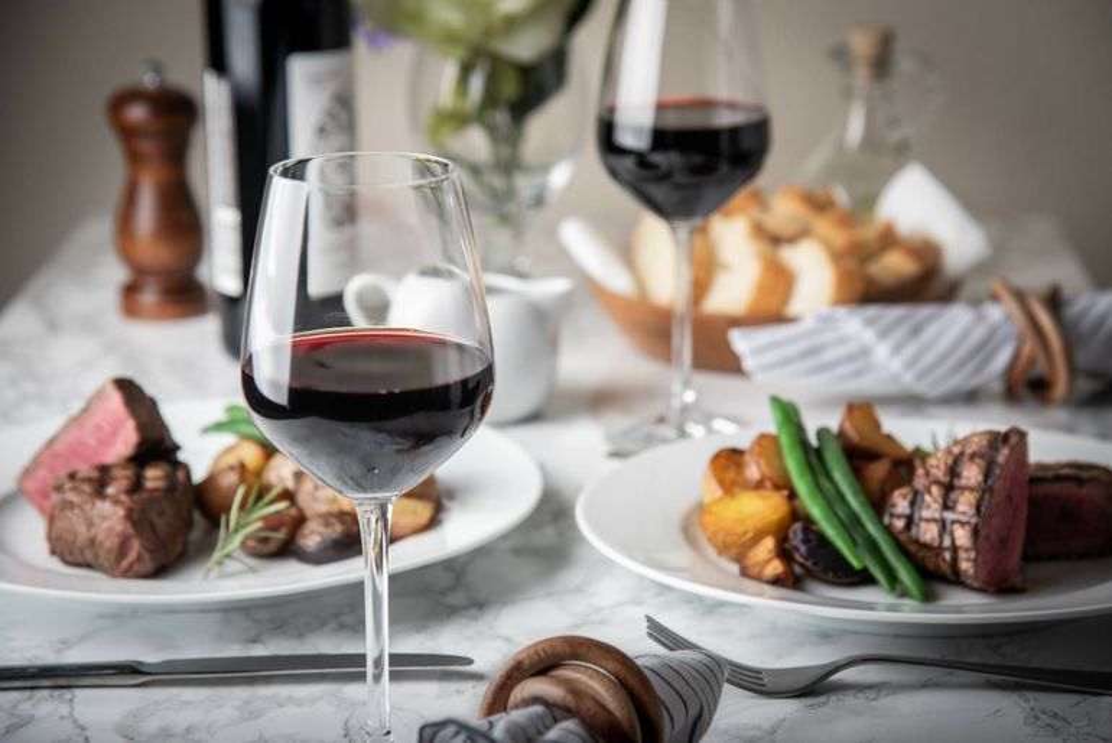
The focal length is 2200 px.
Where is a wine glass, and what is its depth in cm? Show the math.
Position in the image: (367, 340)
Edge pixels: (363, 153), (380, 739)
Size in the image = sqrt((380 - 363)^2 + (739 - 153)^2) = 586 px
Actual size: about 21.3 cm
Distance from the camera = focal length * actual size / size in the image = 2200 * 21.3 / 586 = 80.0 cm
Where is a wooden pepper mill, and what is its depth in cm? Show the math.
Position in the image: (158, 201)
Edge pixels: (149, 62), (163, 317)
Size in the image = sqrt((163 - 149)^2 + (317 - 62)^2) = 255 px
Actual size: about 15.6 cm
Distance from the camera = focal length * actual size / size in the image = 2200 * 15.6 / 255 = 134.6 cm
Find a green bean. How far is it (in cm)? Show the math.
Position in the image: (870, 515)
Edge pixels: (819, 430), (923, 600)
Size in the image = sqrt((923 - 819)^2 + (600 - 430)^2) = 199 px
Actual size: about 8.7 cm
Distance from the camera = focal length * actual size / size in the image = 2200 * 8.7 / 199 = 96.2 cm
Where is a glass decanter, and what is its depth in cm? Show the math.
Position in the image: (872, 117)
Edge pixels: (842, 203), (894, 33)
Size in the image = sqrt((894 - 842)^2 + (203 - 33)^2) = 178 px
Actual size: about 11.9 cm
Distance from the camera = focal length * actual size / size in the image = 2200 * 11.9 / 178 = 147.1 cm
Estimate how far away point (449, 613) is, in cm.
95.9
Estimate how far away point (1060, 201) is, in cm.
170.5
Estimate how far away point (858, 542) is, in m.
0.950
